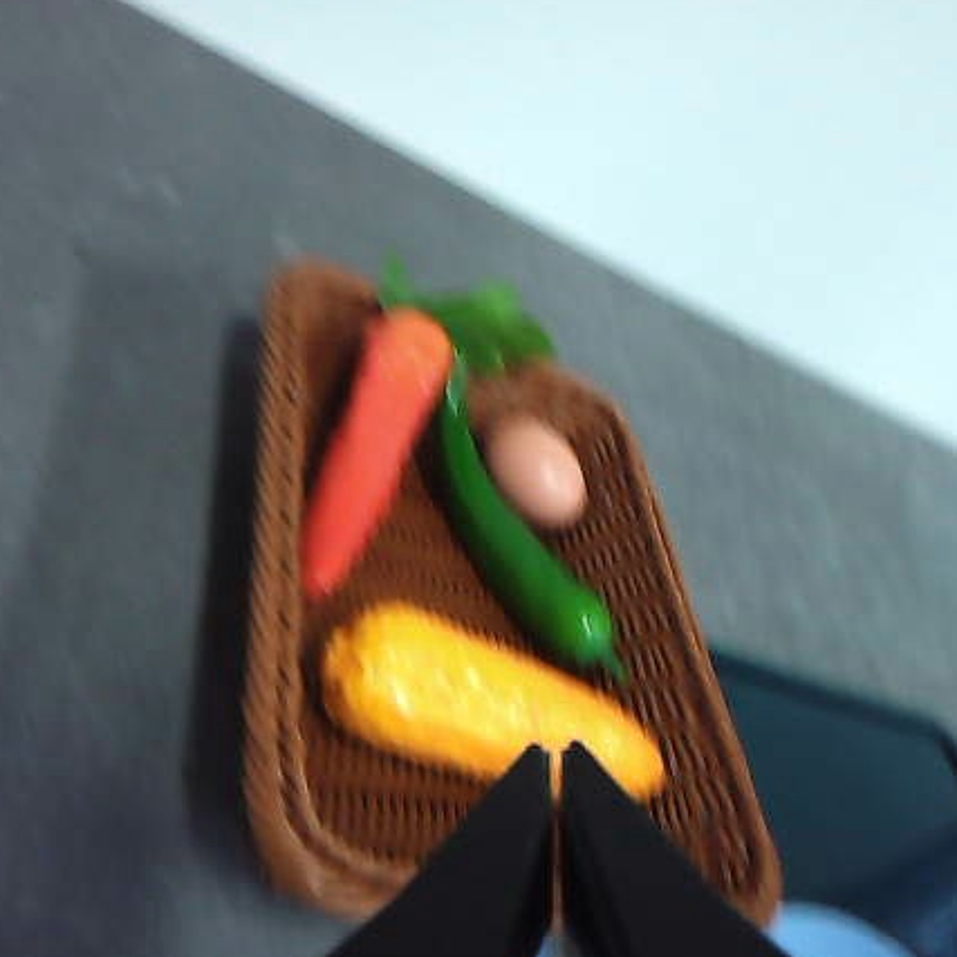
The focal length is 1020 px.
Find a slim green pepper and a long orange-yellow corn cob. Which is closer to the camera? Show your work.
Slim green pepper: at (512, 552), depth ≈ 44.1 cm
Long orange-yellow corn cob: at (489, 700), depth ≈ 34.9 cm
Depths: 34.9 < 44.1
Closer: long orange-yellow corn cob
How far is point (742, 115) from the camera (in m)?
0.760
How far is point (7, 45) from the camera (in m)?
0.527
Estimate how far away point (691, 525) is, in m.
0.628
